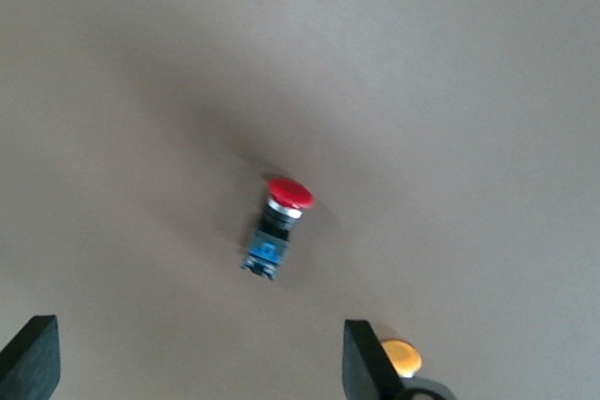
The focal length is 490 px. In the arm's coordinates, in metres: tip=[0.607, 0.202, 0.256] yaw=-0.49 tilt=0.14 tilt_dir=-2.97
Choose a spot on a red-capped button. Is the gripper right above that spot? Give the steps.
Red-capped button: pixel (289, 193)
Spot straight below the gripper: (254, 164)
Error right in the picture ≈ 0.029 m
Error up in the picture ≈ -0.016 m
Picture right, in the arm's axes = (cos(yaw), sin(yaw)) = (cos(-0.49), sin(-0.49)) = (0.882, -0.471)
Picture up, in the arm's axes = (-sin(yaw), cos(yaw)) = (0.471, 0.882)
Move = error right × picture right + error up × picture up = 0.029 × (0.882, -0.471) + (-0.016) × (0.471, 0.882) = (0.018, -0.028) m
Target = tip + move = (0.607, 0.202) + (0.018, -0.028) = (0.625, 0.174) m
Distance to move = √(0.018² + (-0.028)²) = 0.033 m
Lined up (within 0.02 m)? 0.033 ≥ 0.02, so no
